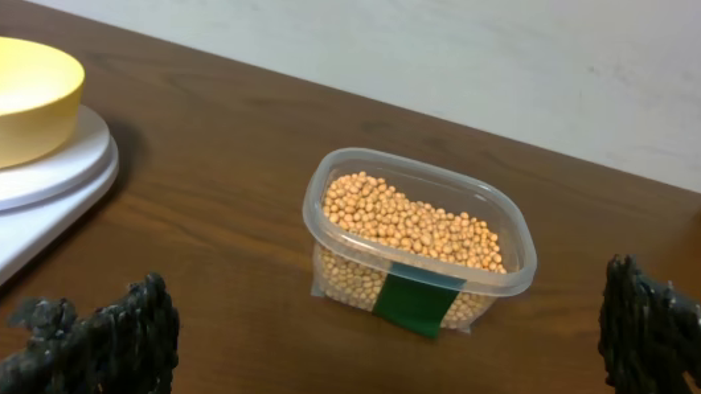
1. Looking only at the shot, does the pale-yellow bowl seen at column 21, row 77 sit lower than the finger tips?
No.
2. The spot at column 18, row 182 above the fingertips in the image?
Yes.
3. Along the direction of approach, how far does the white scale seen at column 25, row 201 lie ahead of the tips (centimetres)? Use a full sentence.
The fingertips would draw level with the white scale seen at column 25, row 201 after a forward move of 15.5 cm.
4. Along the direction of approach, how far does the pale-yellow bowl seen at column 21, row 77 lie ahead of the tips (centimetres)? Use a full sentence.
The fingertips would draw level with the pale-yellow bowl seen at column 21, row 77 after a forward move of 24.0 cm.
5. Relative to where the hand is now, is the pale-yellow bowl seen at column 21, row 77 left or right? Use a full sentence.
Relative to my fingers, the pale-yellow bowl seen at column 21, row 77 is on my left.
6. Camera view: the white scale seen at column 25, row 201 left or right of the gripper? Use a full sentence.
For alignment with the white scale seen at column 25, row 201, the direction of travel is left.
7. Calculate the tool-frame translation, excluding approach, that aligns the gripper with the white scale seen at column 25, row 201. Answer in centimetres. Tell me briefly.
It's 21.8 cm left and 6.0 cm down.
